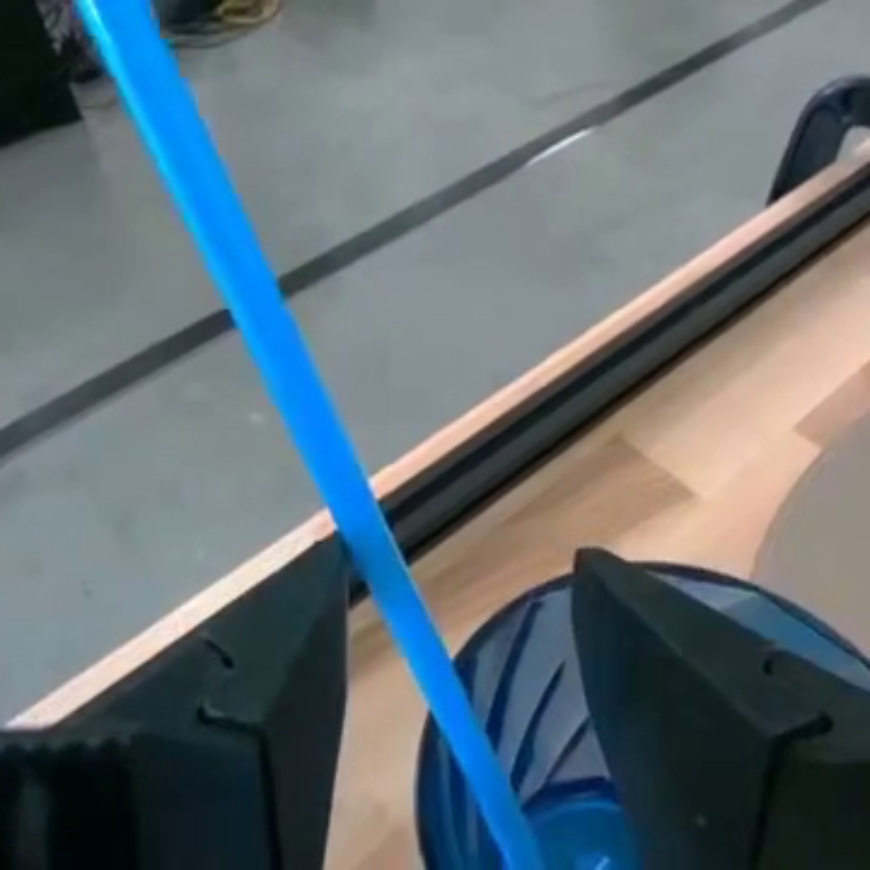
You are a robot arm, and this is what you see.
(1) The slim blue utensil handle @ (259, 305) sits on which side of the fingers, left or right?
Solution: left
